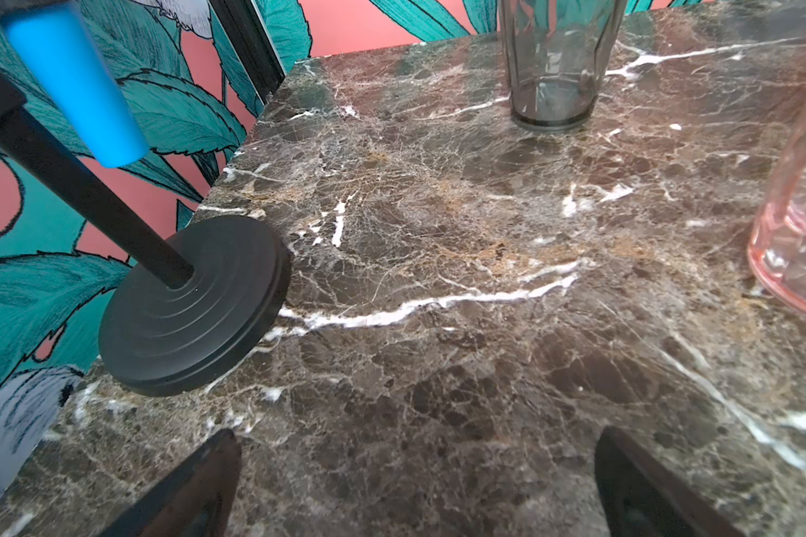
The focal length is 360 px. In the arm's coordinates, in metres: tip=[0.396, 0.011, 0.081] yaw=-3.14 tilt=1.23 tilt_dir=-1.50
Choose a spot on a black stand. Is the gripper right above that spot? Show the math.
Black stand: pixel (199, 298)
Where the gripper would land: (445, 502)
Gap right in the image ≈ -0.132 m
Gap up in the image ≈ 0.093 m
Image right, in the arm's axes = (cos(yaw), sin(yaw)) = (cos(-3.14), sin(-3.14)) = (-1.000, -0.002)
Image up, in the arm's axes = (-sin(yaw), cos(yaw)) = (0.002, -1.000)
Move = gap right · image right + gap up · image up = -0.132 · (-1.000, -0.002) + 0.093 · (0.002, -1.000) = (0.132, -0.093) m
Goal = tip + move = (0.396, 0.011) + (0.132, -0.093) = (0.528, -0.082) m
Distance to move = √(0.132² + (-0.093)²) = 0.161 m
Lined up (within 0.02 m)? 0.161 ≥ 0.02, so no
